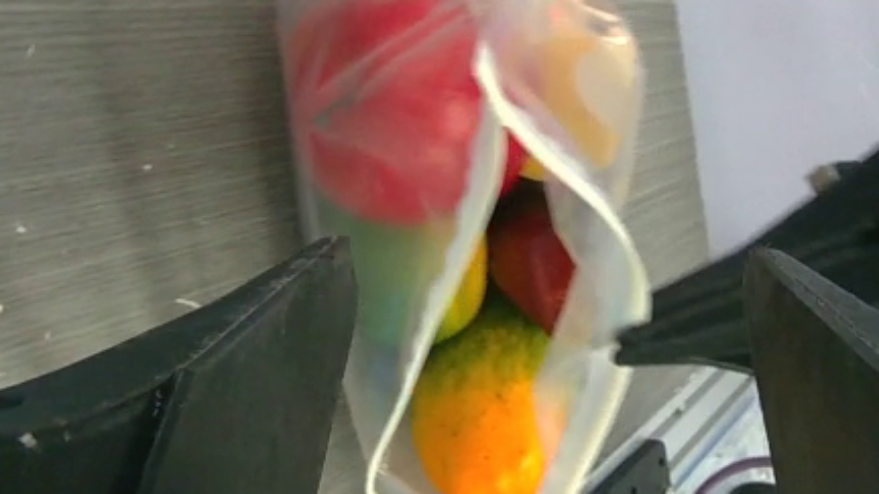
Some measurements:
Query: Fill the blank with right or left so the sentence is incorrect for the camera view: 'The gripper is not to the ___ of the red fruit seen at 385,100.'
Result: right
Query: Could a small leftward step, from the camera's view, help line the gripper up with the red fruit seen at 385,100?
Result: yes
